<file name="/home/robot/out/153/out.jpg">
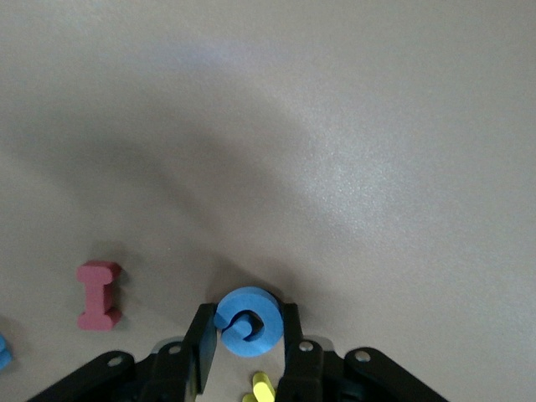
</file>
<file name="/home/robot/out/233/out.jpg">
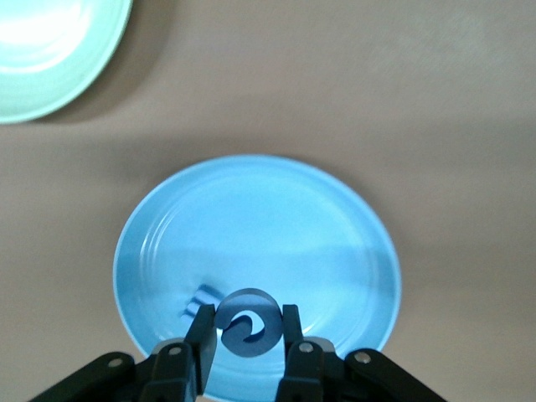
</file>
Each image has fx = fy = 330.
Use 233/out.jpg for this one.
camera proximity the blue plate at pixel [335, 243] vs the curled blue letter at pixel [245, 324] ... curled blue letter
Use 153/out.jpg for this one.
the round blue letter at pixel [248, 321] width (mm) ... 30
